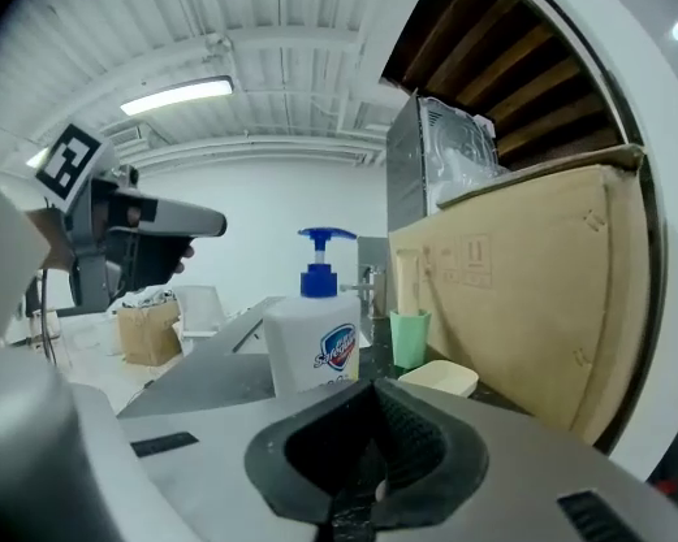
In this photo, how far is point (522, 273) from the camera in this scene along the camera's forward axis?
15.2 cm

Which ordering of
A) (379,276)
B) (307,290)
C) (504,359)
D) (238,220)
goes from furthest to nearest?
(238,220), (379,276), (504,359), (307,290)

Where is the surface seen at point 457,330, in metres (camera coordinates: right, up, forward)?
(0.191, -0.097, 0.275)

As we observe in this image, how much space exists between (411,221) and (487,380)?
0.859 m

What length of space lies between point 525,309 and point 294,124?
302.7 cm

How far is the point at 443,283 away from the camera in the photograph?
301 millimetres

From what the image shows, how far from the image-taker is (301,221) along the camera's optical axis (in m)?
2.602

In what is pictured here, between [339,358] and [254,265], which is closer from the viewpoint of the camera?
[339,358]

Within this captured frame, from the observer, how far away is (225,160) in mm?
2431

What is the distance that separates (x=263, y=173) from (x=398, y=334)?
2909 mm

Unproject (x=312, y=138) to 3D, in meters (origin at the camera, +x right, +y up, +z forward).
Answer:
(-0.355, 1.610, 2.199)

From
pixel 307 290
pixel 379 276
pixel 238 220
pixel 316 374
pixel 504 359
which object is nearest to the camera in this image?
pixel 316 374

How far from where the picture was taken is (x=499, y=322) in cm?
18.9

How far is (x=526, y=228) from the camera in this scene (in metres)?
0.141

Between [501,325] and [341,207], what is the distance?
8.681 feet

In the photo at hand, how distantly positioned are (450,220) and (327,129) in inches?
112.14

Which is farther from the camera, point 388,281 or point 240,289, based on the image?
point 240,289

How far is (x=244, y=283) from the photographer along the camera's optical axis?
2527mm

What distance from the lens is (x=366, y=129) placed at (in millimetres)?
2043

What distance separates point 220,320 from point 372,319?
169.4 cm

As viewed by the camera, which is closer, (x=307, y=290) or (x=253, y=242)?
(x=307, y=290)

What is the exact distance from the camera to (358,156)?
8.471 feet

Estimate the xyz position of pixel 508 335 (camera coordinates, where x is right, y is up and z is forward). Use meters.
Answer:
(0.199, -0.077, 0.175)
